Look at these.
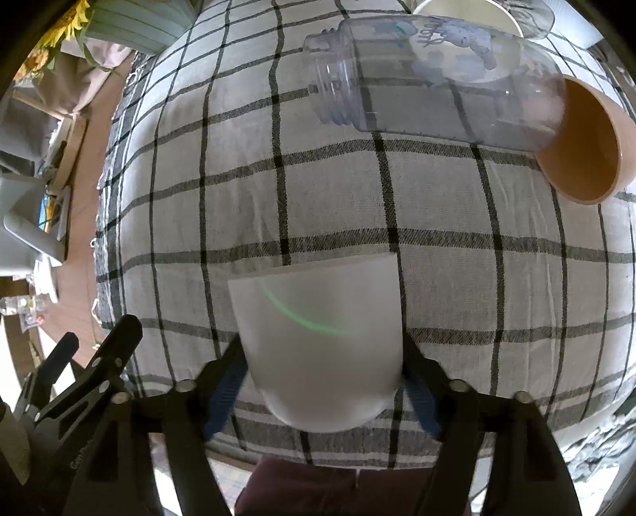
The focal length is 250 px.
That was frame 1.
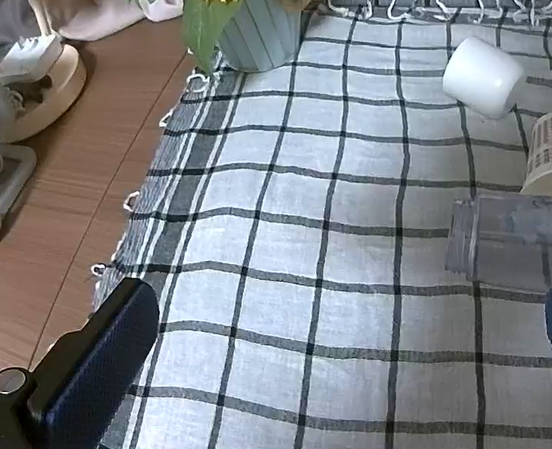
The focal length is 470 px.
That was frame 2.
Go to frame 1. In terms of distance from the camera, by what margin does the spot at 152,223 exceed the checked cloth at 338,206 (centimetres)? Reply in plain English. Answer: Behind the checked cloth at 338,206, at a greater camera distance, sits the spot at 152,223, by 3.4 centimeters.
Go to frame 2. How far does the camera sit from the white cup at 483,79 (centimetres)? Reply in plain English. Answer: From the lens, the white cup at 483,79 is about 39.0 centimeters away.
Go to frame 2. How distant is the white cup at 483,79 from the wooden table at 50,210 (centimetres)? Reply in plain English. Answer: The direct distance between the wooden table at 50,210 and the white cup at 483,79 works out to 45.8 centimeters.
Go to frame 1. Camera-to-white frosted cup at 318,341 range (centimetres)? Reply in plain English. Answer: The distance from the camera to the white frosted cup at 318,341 comes out to 7.1 centimeters.
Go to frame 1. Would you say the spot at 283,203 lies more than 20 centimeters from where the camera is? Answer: no
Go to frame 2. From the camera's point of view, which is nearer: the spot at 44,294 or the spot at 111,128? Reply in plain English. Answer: For the spot at 44,294 versus the spot at 111,128, closer to the camera is the spot at 44,294.
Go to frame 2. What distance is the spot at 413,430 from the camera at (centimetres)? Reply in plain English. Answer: The spot at 413,430 is at a depth of 28.5 centimeters.
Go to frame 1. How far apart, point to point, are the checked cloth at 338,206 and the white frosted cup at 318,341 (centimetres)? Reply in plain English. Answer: From the checked cloth at 338,206 to the white frosted cup at 318,341 it is 8.1 centimeters.
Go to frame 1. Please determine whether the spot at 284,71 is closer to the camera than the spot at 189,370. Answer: yes
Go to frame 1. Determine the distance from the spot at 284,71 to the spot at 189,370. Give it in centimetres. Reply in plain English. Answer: The segment joining the spot at 284,71 and the spot at 189,370 has a length of 23.7 centimeters.
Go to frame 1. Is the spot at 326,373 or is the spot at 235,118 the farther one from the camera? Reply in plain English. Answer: Of the spot at 326,373 and the spot at 235,118, the one sitting further away is the spot at 235,118.
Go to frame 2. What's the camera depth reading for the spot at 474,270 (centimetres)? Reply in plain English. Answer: From where the picture was taken, the spot at 474,270 is about 30.5 centimeters away.
